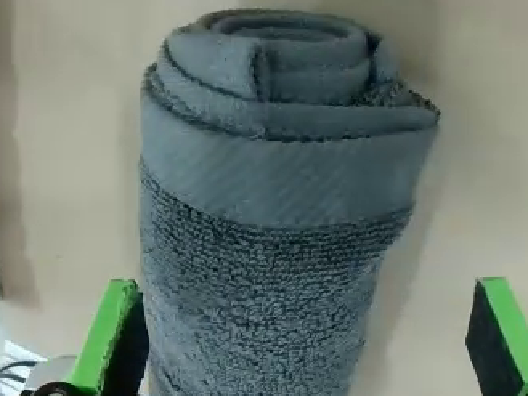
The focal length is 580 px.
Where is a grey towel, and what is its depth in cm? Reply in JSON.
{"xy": [284, 133], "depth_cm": 12.8}
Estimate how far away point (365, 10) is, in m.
0.182
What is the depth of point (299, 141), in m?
0.127
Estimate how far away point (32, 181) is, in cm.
24.4
